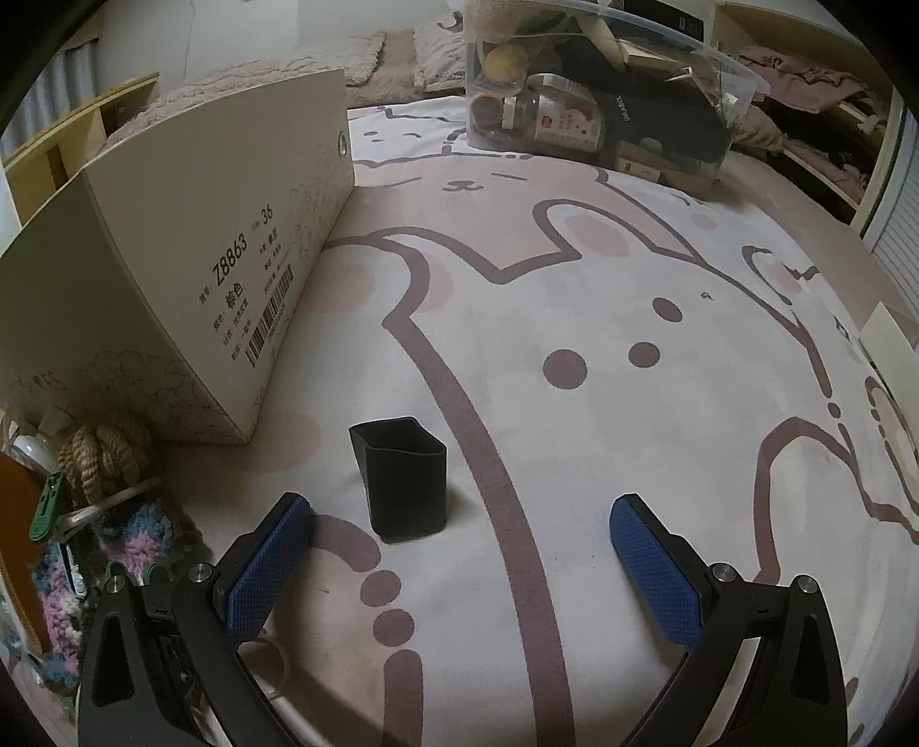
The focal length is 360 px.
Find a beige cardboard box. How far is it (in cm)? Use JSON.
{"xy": [190, 276], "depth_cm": 8.0}
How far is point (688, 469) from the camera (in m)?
0.117
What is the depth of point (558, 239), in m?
0.213
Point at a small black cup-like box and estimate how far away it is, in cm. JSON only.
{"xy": [405, 480], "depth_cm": 9.7}
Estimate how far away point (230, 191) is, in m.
0.092
